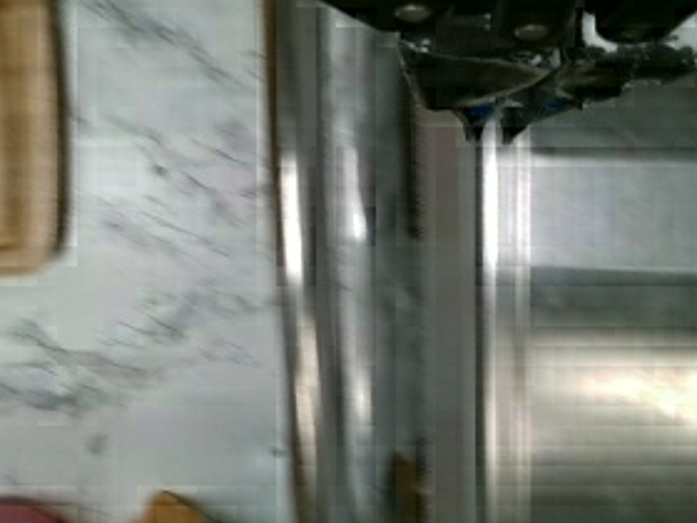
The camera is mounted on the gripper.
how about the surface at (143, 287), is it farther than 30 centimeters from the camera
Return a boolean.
true
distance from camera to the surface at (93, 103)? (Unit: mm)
around 420 millimeters
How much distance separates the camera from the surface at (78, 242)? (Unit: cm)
around 43.4 centimeters
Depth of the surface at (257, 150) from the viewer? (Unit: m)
around 0.432 meters
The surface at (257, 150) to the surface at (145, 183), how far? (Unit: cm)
around 6.5 centimeters
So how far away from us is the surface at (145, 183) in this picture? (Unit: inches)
around 17.0 inches
